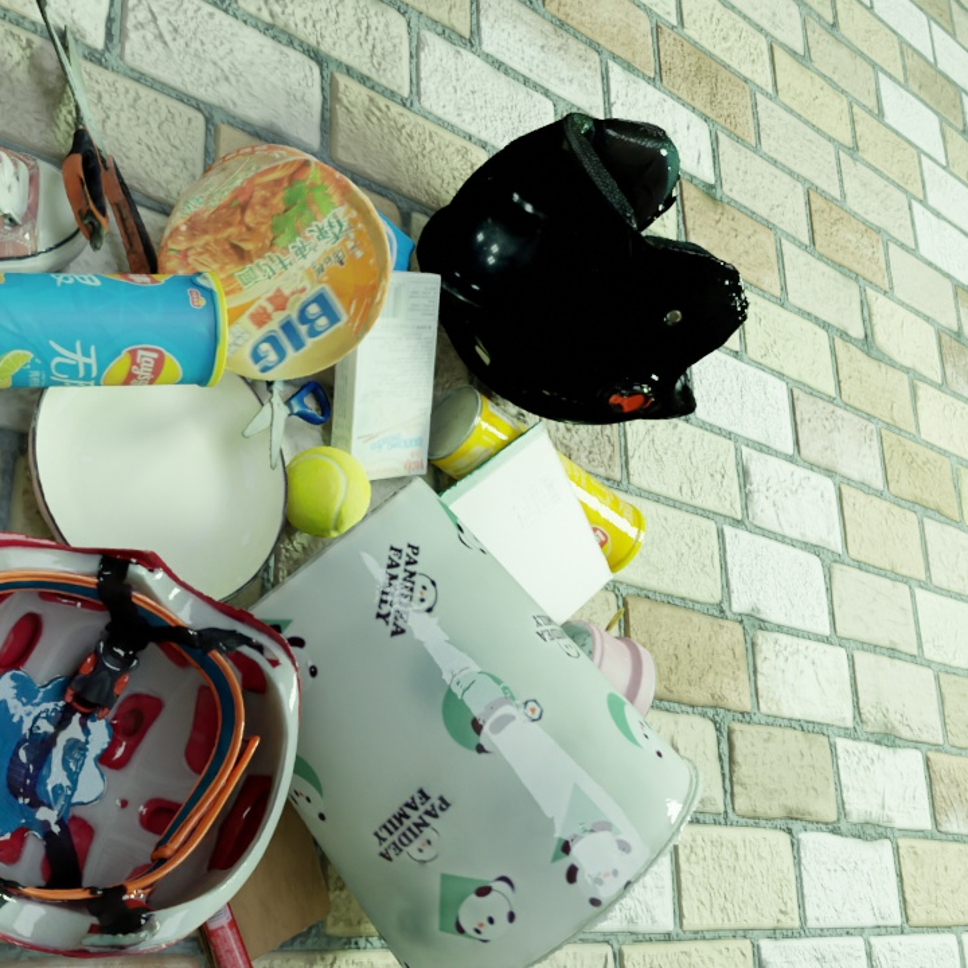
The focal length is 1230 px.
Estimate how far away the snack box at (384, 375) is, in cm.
93.5
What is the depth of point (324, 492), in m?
0.848
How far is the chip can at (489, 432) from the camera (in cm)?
102.7
